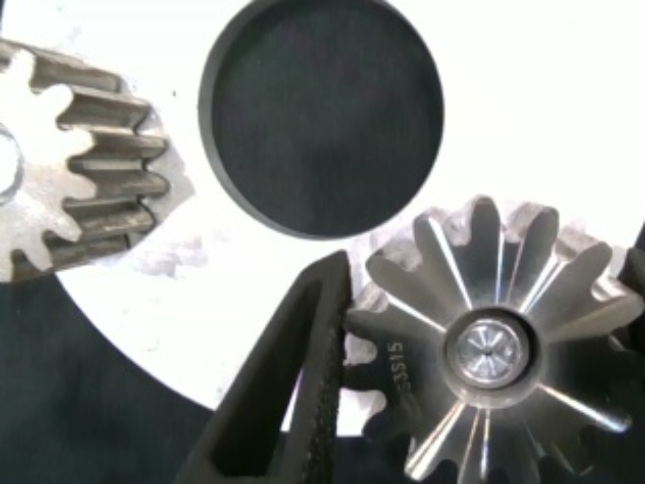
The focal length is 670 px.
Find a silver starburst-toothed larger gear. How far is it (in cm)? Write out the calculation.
Location: (492, 309)
Opposite edges: (495, 209), (495, 468)
Size in the image = 468 - 209 = 259 px
Physical size ≈ 4.3 cm
Distance from the camera = focal length * physical size / size in the image = 670 * 4.3 / 259 = 11.1 cm
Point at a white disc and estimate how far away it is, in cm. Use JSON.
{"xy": [529, 7], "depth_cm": 12.7}
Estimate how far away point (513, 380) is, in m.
0.11
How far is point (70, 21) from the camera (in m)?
0.14
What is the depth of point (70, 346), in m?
0.16
